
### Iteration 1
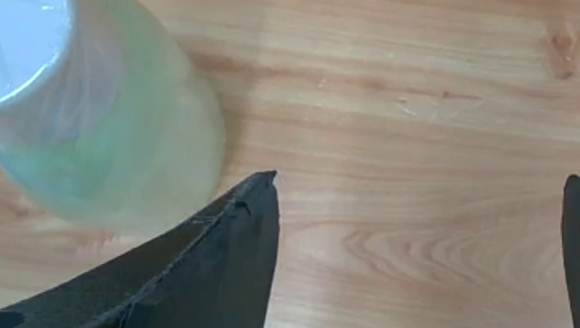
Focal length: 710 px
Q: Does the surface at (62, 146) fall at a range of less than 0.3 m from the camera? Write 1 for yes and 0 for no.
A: 1
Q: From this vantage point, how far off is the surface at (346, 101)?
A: 0.369 m
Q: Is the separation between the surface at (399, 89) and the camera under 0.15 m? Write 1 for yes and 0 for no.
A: 0

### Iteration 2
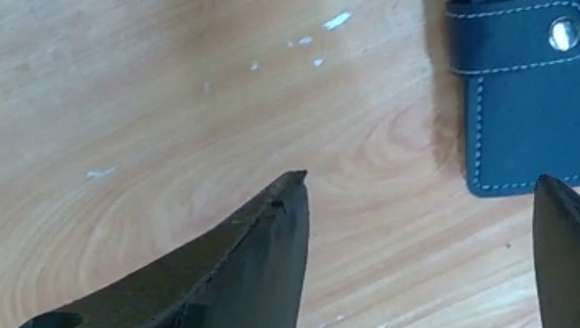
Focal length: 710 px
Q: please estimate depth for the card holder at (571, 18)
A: 0.189 m
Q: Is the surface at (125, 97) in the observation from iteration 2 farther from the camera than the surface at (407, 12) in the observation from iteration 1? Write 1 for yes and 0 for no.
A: 0

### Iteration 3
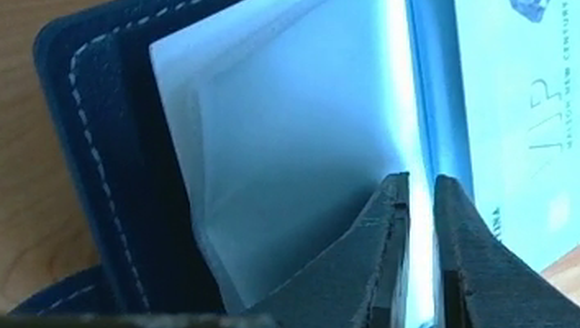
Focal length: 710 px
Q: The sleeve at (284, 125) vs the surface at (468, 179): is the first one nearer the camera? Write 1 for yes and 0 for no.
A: 1
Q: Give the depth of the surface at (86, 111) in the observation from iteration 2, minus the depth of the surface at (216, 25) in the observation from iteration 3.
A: 0.087 m
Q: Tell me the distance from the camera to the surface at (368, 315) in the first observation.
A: 0.350 m

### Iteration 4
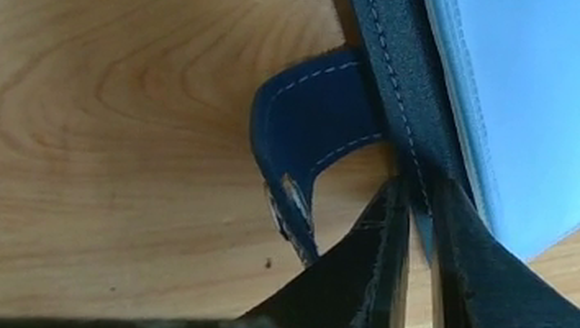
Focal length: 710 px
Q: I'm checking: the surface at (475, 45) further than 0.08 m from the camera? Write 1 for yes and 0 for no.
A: 1
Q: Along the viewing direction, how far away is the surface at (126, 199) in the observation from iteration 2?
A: 0.217 m
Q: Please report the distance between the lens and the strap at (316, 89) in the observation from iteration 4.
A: 0.131 m
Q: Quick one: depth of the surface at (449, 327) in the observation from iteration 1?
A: 0.345 m
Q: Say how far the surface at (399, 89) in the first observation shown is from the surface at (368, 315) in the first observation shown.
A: 0.115 m
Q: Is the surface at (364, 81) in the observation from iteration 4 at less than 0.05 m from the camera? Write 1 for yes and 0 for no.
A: 0
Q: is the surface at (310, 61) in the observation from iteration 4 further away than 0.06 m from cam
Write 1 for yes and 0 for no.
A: 1
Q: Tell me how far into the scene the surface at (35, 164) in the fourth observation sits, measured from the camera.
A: 0.131 m
